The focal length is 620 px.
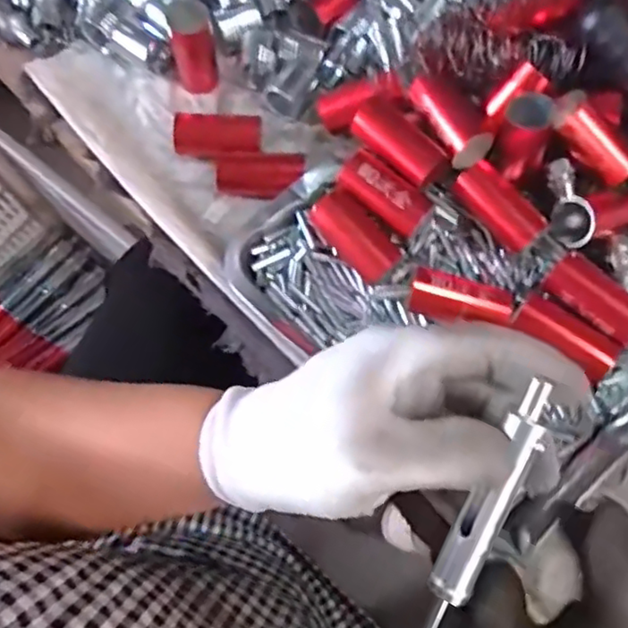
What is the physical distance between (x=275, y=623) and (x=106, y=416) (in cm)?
14.9

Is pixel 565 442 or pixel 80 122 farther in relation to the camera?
pixel 80 122

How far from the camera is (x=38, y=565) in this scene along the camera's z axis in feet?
0.811

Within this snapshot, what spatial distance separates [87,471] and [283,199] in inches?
8.11

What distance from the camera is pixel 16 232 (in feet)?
3.367

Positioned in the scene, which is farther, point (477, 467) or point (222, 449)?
point (222, 449)

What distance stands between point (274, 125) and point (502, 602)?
0.351 metres

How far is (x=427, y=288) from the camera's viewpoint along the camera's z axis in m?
0.364

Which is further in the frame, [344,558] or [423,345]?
[344,558]

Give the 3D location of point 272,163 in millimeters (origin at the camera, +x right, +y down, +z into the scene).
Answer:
(-28, -103, 424)

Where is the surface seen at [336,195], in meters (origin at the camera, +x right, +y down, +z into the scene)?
(0.015, -0.076, 0.398)

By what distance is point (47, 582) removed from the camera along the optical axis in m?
0.238

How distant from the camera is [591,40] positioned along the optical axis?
39.4cm

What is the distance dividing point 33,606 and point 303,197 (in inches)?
10.94

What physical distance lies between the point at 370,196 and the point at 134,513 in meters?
0.226

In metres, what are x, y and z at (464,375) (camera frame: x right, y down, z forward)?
(0.060, 0.024, 0.244)

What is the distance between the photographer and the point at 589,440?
36.3cm

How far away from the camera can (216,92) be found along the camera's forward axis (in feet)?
1.558

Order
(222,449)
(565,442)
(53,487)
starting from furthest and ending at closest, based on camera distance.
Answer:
1. (565,442)
2. (53,487)
3. (222,449)

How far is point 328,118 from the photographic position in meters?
0.440

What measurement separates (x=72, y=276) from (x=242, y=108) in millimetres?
666

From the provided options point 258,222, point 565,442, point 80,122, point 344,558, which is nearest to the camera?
point 565,442

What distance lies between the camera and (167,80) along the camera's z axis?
0.474 m
